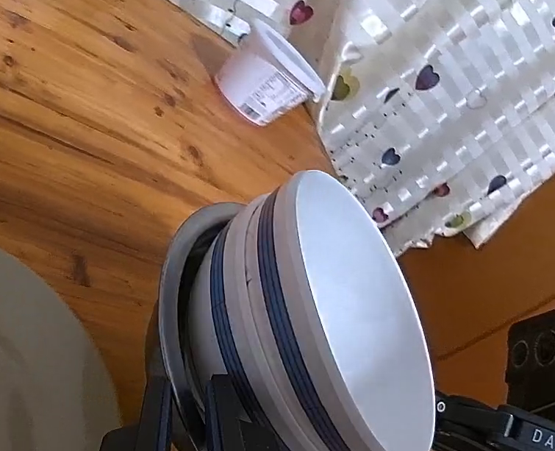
estimated depth of the white yogurt tub at x=266, y=80:
488 mm
farther one between the heart-patterned curtain at x=483, y=3 and the spot at x=175, y=201:
The heart-patterned curtain at x=483, y=3
the spot at x=543, y=421 z-depth:
164 mm
depth at the spot at x=113, y=234:
255 mm
